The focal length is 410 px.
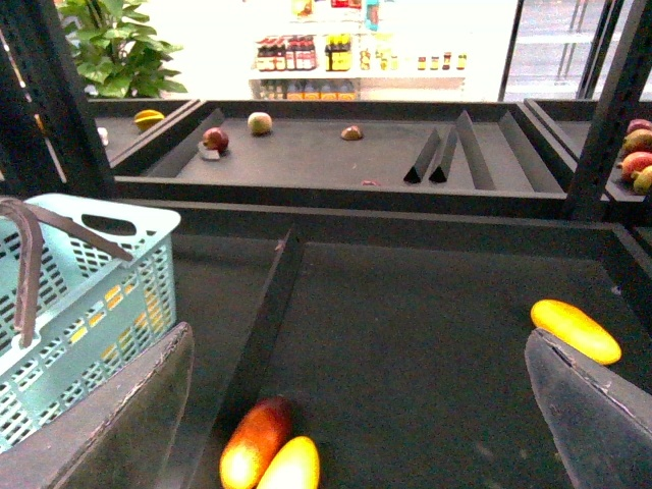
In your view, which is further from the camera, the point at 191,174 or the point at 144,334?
the point at 191,174

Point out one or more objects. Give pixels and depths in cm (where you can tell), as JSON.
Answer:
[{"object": "basket", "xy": [82, 284]}, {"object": "long yellow fruit", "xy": [577, 328], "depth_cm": 56.8}]

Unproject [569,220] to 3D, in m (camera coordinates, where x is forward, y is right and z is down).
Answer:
(0.803, 0.487, -0.057)

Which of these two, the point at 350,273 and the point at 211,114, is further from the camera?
the point at 211,114

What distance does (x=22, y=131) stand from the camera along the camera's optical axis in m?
0.87

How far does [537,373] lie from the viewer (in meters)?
0.10

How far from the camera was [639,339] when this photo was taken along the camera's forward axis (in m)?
0.61

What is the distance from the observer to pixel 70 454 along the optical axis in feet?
0.20

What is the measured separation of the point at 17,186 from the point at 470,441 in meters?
1.02

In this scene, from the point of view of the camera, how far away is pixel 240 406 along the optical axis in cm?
51.1

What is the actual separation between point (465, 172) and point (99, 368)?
3.194 ft

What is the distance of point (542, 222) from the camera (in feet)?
2.52

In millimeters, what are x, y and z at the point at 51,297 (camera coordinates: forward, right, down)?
(621, -424, 75)

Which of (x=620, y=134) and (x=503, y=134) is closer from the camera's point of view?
(x=620, y=134)

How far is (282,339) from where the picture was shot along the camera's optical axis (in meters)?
0.64

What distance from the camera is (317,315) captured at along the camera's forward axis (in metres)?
0.68

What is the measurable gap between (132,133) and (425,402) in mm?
1388

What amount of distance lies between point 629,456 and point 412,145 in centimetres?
130.2
